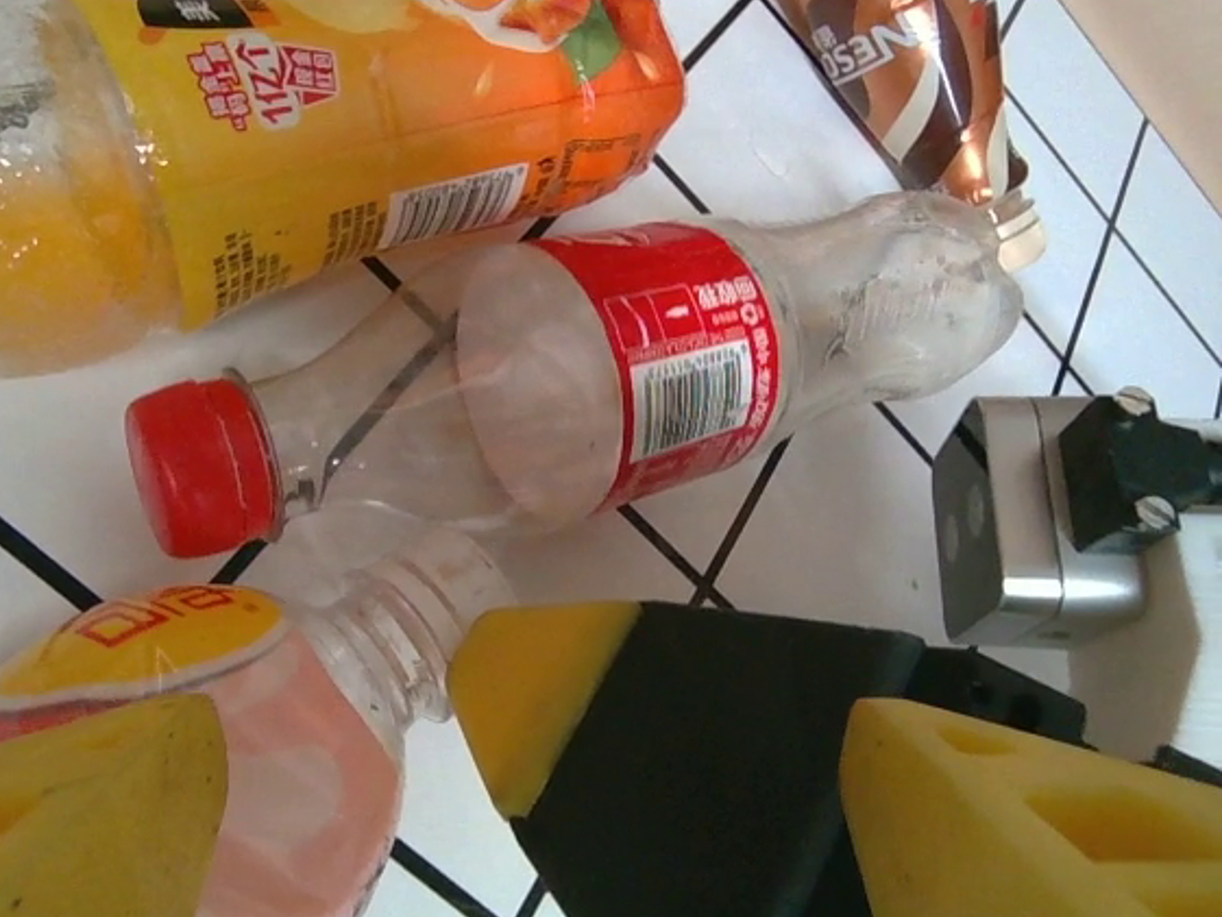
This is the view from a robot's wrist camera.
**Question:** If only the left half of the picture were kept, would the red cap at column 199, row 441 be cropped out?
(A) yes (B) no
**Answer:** B

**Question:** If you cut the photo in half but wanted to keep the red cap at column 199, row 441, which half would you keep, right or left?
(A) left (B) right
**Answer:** A

